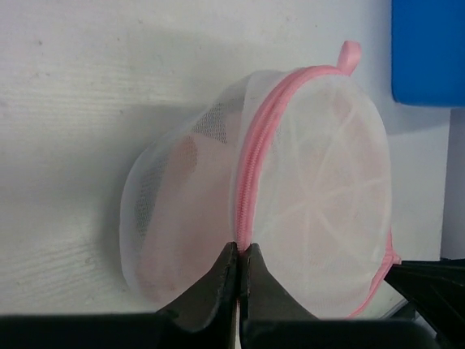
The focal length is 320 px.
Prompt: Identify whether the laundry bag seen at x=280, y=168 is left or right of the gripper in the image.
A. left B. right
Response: B. right

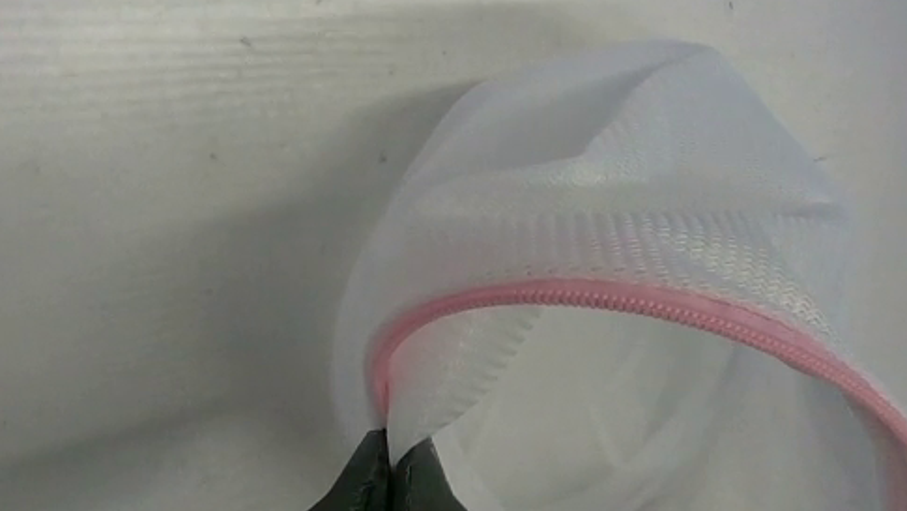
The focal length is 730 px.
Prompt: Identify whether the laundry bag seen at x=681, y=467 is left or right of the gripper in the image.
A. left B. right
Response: B. right

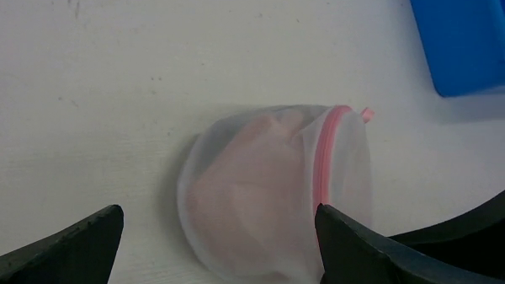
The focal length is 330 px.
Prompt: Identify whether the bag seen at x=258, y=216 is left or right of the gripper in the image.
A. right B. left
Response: A. right

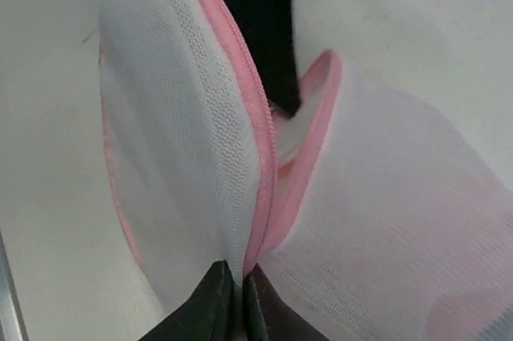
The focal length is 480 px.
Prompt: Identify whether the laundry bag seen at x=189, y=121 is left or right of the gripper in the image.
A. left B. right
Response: A. left

